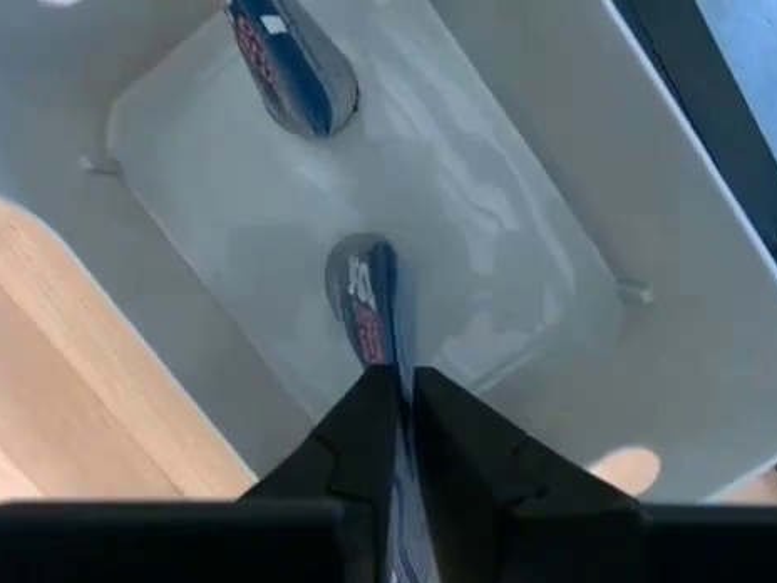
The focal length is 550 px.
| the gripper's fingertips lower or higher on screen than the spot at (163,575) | Higher |
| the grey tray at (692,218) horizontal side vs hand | Right |
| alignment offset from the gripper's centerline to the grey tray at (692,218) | Right: 7cm and up: 3cm |
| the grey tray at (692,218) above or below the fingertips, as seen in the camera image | Above |
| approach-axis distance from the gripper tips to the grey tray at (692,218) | 3cm |
